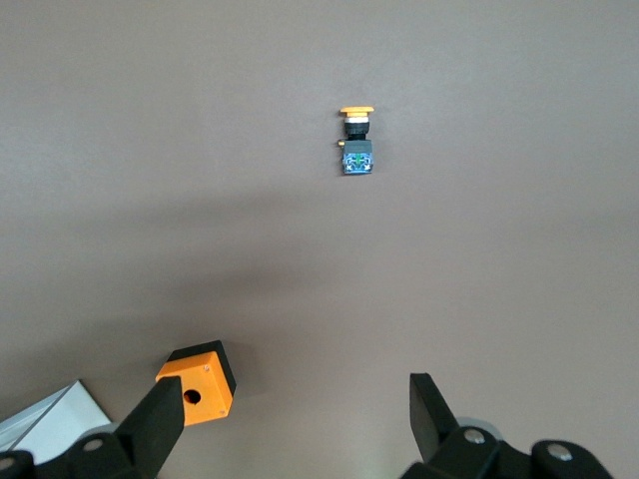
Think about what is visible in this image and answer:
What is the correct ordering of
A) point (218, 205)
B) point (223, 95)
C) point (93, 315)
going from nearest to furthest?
1. point (223, 95)
2. point (218, 205)
3. point (93, 315)

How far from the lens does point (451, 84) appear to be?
0.46 meters

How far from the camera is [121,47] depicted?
0.44 m

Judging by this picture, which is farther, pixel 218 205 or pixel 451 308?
pixel 451 308

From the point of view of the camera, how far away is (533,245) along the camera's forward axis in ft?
1.67

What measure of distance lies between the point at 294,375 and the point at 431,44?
1.521 feet

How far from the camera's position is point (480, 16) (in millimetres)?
439

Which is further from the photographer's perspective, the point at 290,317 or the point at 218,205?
the point at 290,317

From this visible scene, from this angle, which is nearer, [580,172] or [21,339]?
[580,172]

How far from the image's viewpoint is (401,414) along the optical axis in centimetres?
56.9

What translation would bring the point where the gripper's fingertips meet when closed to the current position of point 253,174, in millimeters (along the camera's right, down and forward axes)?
(-74, -142, 314)

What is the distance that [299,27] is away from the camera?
0.44m

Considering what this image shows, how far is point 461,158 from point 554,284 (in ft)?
0.73

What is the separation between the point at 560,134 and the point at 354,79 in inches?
10.39

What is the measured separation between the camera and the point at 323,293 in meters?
0.52

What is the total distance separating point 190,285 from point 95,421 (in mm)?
237

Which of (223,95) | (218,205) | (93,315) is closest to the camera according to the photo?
(223,95)

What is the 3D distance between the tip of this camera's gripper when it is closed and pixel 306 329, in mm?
373

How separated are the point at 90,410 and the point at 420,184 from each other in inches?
21.39

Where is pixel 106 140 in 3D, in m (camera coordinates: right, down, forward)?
(-0.260, -0.122, 0.463)

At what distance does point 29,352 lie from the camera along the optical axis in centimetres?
52.7

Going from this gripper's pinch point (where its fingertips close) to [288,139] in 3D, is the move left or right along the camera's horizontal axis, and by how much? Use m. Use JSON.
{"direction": "left", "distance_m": 0.030}

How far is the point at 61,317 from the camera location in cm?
51.7

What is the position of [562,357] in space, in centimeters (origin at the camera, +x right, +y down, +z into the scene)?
(34.7, 16.8, 55.2)

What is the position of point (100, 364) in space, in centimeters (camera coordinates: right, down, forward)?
(-31.0, 17.3, 53.5)

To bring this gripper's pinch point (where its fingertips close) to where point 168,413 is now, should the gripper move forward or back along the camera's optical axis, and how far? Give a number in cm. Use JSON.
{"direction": "back", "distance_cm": 2.7}

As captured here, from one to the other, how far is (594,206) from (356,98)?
0.34 meters
